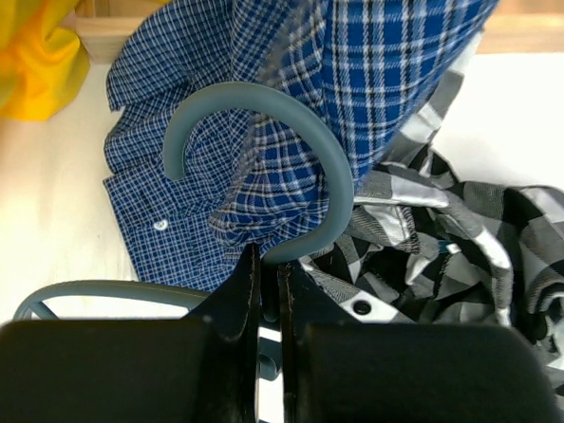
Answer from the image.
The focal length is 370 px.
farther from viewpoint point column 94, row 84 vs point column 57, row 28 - Point column 94, row 84
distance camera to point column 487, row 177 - 0.403 m
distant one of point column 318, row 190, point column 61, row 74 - Point column 61, row 74
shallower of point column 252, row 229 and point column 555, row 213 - Point column 252, row 229
